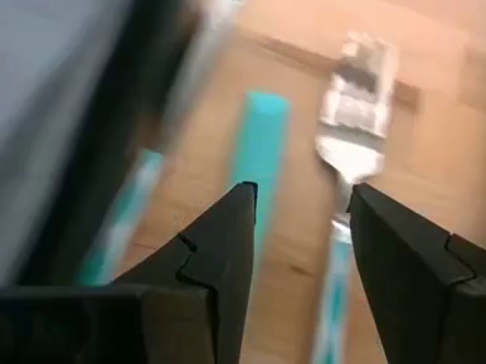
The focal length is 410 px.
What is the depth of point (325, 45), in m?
0.201
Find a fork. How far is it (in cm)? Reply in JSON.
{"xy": [354, 113], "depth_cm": 19.1}
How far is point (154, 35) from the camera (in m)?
0.184
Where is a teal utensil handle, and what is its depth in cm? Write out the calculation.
Pixel: (127, 212)
Endpoints: (108, 212), (136, 226)
Size in the image = sqrt((136 - 108)**2 + (226 - 212)**2) = 31 px
Actual size ~ 1.2 cm
Depth = focal length * actual size / size in the image = 410 * 1.2 / 31 = 15.9 cm
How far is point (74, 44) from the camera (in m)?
0.184
